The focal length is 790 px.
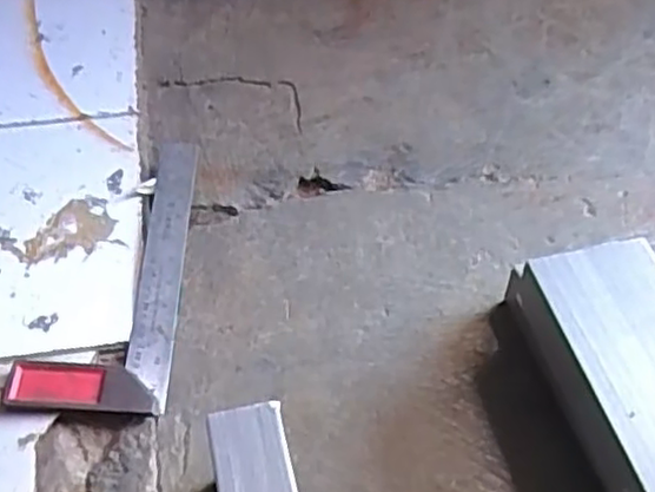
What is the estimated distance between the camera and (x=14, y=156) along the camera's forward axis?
0.803 metres

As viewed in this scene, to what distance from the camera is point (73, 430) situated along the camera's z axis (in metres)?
0.631

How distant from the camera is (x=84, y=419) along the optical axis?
2.082ft

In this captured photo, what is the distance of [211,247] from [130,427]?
196 millimetres

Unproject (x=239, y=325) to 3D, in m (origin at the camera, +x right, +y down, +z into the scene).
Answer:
(-0.079, 0.070, 0.699)

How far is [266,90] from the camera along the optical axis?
2.934ft

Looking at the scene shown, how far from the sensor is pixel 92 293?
707mm

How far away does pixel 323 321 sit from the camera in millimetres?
703

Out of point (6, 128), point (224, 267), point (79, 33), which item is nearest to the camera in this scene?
point (224, 267)

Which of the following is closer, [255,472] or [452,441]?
[255,472]

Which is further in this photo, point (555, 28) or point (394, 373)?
point (555, 28)

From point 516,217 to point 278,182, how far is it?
0.241m

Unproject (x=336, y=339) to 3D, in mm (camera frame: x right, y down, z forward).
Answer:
(7, 81, 691)

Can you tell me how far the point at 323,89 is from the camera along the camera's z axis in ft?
2.946

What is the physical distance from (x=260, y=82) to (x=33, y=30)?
0.919ft

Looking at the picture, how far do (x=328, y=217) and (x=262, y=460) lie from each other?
1.028 ft

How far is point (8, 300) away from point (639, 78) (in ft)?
2.382

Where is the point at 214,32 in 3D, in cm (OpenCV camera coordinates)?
(-14.0, -26.3, 96.9)

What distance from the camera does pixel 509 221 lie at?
2.546 ft

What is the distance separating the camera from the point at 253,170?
818mm

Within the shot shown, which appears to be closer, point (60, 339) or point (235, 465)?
point (235, 465)

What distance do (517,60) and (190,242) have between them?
446 millimetres

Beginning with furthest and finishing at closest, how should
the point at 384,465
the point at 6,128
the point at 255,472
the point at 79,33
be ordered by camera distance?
1. the point at 79,33
2. the point at 6,128
3. the point at 384,465
4. the point at 255,472
